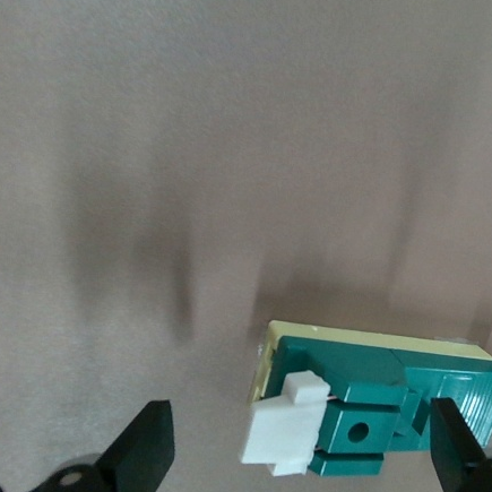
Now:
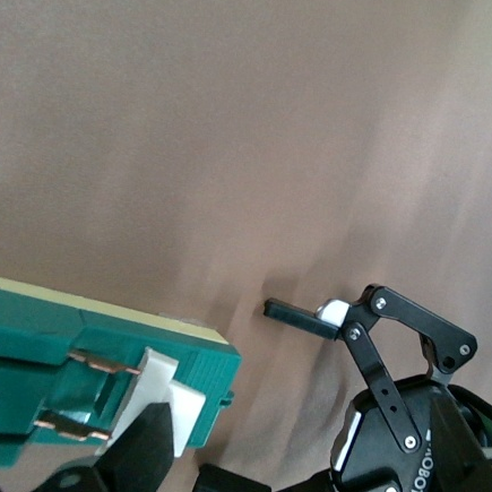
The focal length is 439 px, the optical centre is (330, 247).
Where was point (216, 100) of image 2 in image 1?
[470, 149]
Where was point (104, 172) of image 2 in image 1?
[390, 234]
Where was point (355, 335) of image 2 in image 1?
out of view
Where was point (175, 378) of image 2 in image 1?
[465, 398]
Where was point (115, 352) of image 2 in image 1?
[425, 385]
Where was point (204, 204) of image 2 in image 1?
[463, 241]
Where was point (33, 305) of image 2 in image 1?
[366, 354]
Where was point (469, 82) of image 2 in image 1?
out of view
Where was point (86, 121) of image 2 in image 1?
[375, 197]
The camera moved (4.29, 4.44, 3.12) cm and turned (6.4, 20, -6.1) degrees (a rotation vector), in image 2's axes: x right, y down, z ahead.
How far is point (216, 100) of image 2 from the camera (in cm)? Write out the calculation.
In image 1: (470, 149)
Lens distortion: small
Without the rotation = (470, 149) rotated by (-6.4, -20, 6.1) degrees = (318, 210)
Shift in y = 210 - 100 = 110 px
Pixels from centre = 210 - 247 = -37 px
Depth = (focal length * move down - pixels from centre * move ahead) / shift = (439 * 4.44 - (-37) * 3.12) / 110 = (1949.16 - (-115.44)) / 110 = 2064.6 / 110 = 18.8 cm
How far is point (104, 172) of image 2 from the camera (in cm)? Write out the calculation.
In image 1: (390, 234)
Lens distortion: small
Without the rotation = (390, 234) rotated by (-6.4, -20, 6.1) degrees = (233, 282)
Shift in x = 233 - 104 = 129 px
Pixels from centre = 233 - 330 = -97 px
Depth = (focal length * move right - pixels from centre * move ahead) / shift = (439 * 4.29 - (-97) * 3.12) / 129 = (1883.31 - (-302.64)) / 129 = 2185.95 / 129 = 16.9 cm
